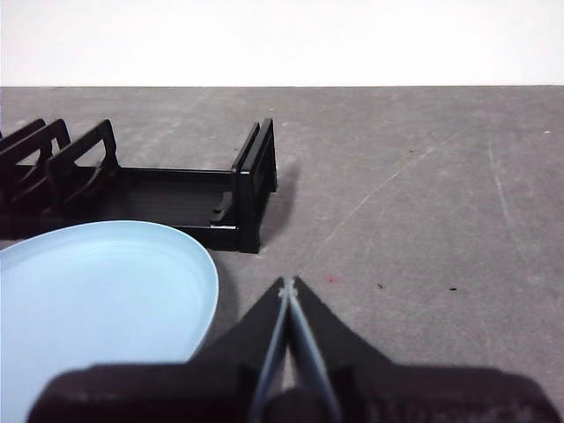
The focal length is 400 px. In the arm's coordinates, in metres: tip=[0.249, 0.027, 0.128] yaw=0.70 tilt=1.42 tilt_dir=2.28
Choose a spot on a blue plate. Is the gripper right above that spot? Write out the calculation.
Blue plate: pixel (118, 291)
Spot straight below the gripper: below the image
Offset right in the image ~ -0.132 m
Offset up in the image ~ 0.132 m
Image right, in the arm's axes = (cos(yaw), sin(yaw)) = (cos(0.70), sin(0.70)) = (0.765, 0.644)
Image up, in the arm's axes = (-sin(yaw), cos(yaw)) = (-0.644, 0.765)
Move = offset right * image right + offset up * image up = -0.132 * (0.765, 0.644) + 0.132 * (-0.644, 0.765) = (-0.186, 0.016) m
Goal = tip + move = (0.249, 0.027) + (-0.186, 0.016) = (0.063, 0.043) m
Length of the move = sqrt((-0.186)**2 + 0.016**2) = 0.187 m
Lined up (within 0.02 m)? 0.187 >= 0.02, so no
